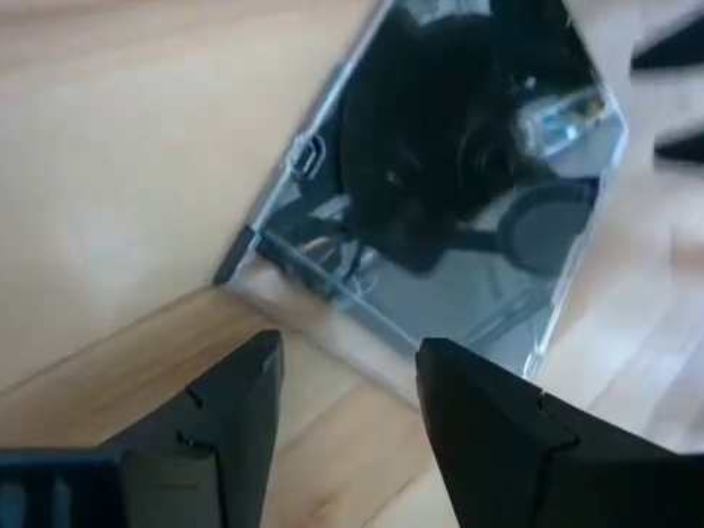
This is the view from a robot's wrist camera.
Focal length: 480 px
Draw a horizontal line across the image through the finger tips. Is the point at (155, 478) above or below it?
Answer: below
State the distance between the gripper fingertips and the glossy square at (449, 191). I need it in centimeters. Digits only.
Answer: 5.5
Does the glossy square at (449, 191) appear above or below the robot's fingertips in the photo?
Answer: above
